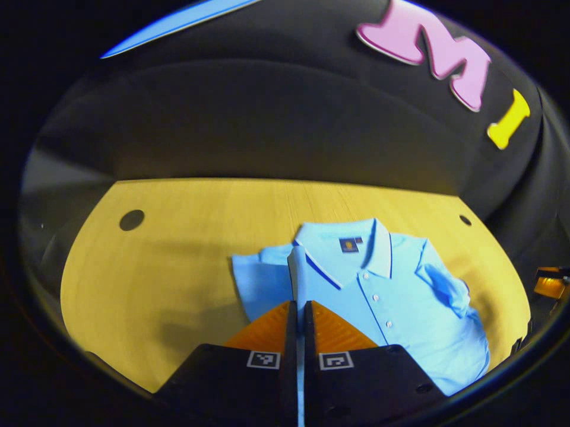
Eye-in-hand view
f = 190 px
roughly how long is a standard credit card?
about 8.6 cm
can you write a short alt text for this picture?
a gripper hovers over a piece of clothing laid out on a wooden surface.
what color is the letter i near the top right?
yellow
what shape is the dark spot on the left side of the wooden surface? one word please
round
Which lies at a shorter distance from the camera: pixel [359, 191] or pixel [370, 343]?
pixel [370, 343]
